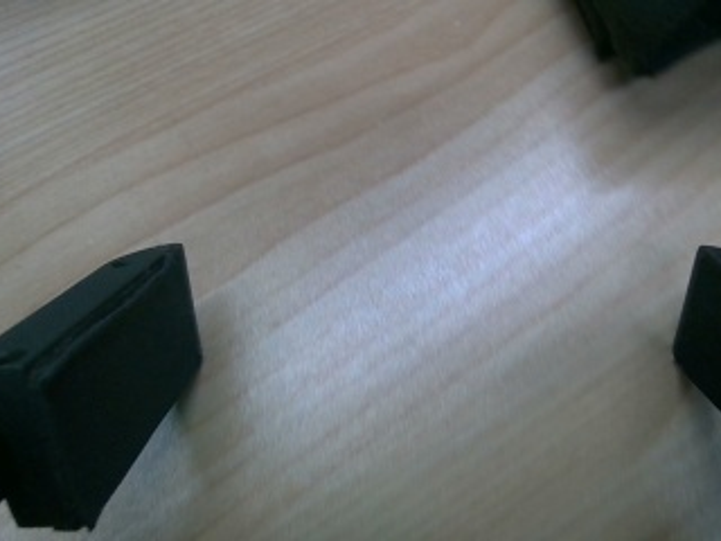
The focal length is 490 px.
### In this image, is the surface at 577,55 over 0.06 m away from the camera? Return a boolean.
true

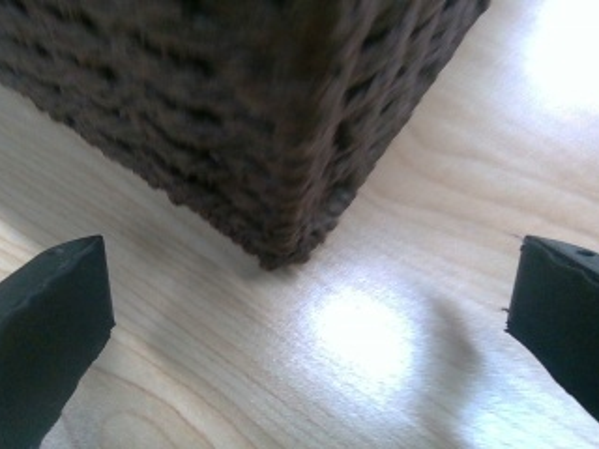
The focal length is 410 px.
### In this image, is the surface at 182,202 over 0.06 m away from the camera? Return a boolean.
true

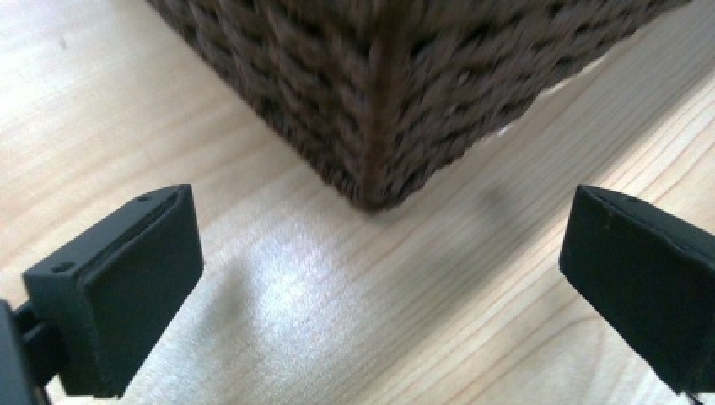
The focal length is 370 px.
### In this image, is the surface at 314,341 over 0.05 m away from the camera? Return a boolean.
true

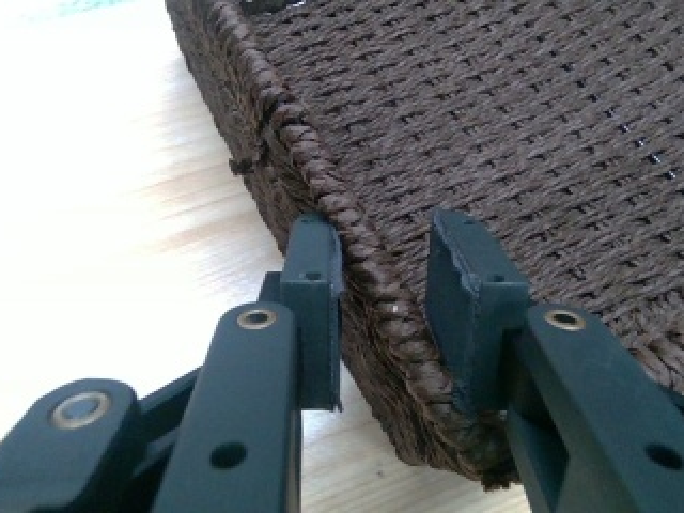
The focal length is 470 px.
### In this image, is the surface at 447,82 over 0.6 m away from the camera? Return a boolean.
false

